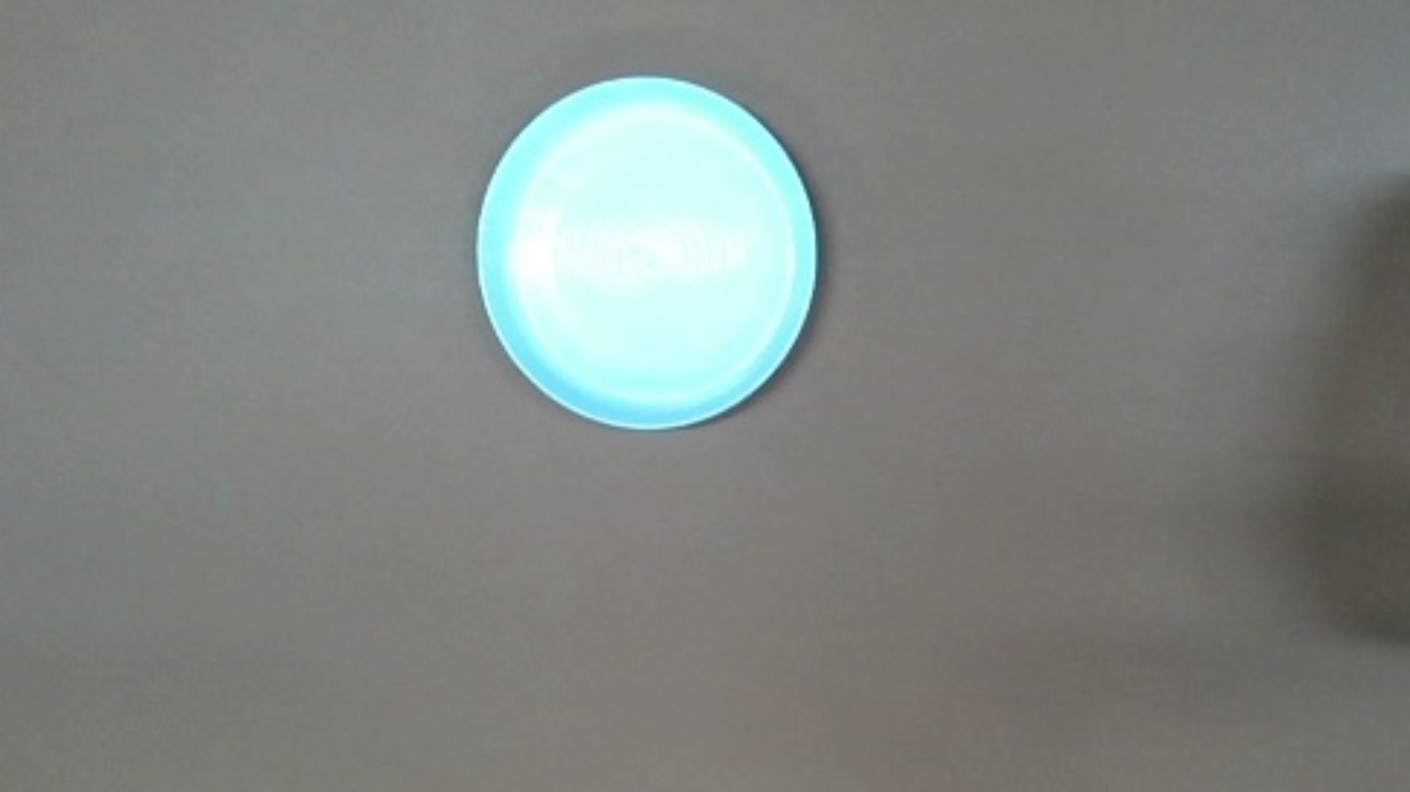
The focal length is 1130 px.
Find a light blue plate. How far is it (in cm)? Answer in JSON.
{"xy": [645, 245], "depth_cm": 61.5}
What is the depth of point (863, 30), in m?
0.59
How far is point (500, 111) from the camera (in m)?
0.61
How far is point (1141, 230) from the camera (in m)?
0.60
